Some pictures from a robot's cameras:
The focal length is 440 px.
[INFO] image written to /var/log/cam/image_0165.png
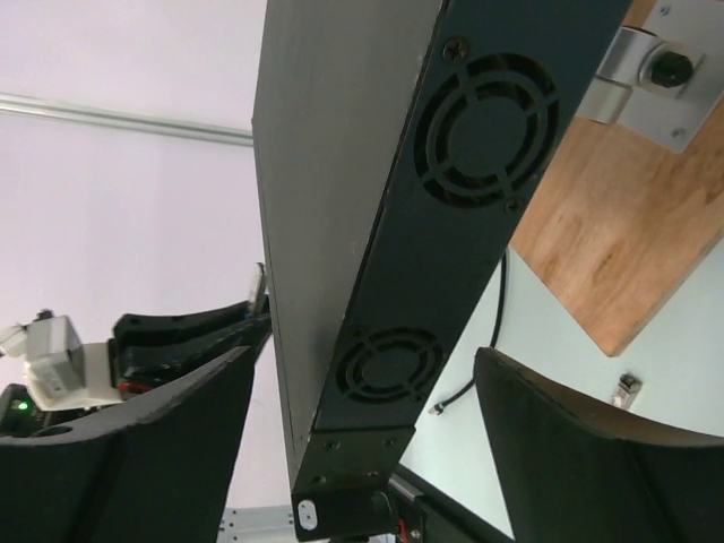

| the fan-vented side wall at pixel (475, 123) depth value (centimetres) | 10.2 |
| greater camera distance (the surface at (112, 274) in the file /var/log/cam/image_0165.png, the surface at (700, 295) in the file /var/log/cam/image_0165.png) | surface at (112, 274) in the file /var/log/cam/image_0165.png |
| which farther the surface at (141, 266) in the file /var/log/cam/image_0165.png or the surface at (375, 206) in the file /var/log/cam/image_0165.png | surface at (141, 266) in the file /var/log/cam/image_0165.png |
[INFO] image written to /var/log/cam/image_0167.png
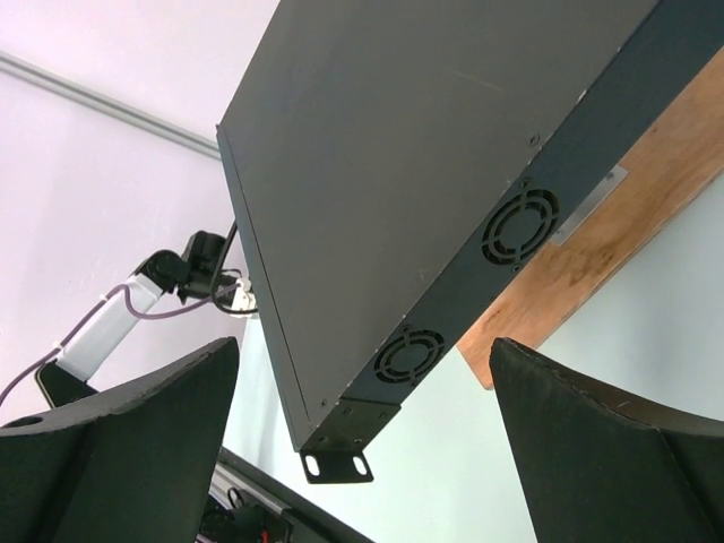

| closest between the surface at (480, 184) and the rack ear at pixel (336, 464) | surface at (480, 184) |
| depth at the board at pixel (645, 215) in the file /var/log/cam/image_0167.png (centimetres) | 41.7 |
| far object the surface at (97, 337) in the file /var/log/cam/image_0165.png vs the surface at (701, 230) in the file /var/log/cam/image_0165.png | surface at (97, 337) in the file /var/log/cam/image_0165.png |
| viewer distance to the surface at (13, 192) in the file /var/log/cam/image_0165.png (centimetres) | 84.2 |
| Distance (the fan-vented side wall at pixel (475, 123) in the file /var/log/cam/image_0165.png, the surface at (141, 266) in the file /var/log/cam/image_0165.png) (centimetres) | 95.4 |
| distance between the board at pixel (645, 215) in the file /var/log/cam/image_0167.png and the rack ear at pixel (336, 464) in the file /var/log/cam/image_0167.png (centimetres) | 36.9 |
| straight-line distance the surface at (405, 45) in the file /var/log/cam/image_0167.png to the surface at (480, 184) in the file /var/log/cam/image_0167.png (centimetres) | 12.4 |
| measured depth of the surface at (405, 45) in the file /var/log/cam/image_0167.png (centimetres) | 25.7 |
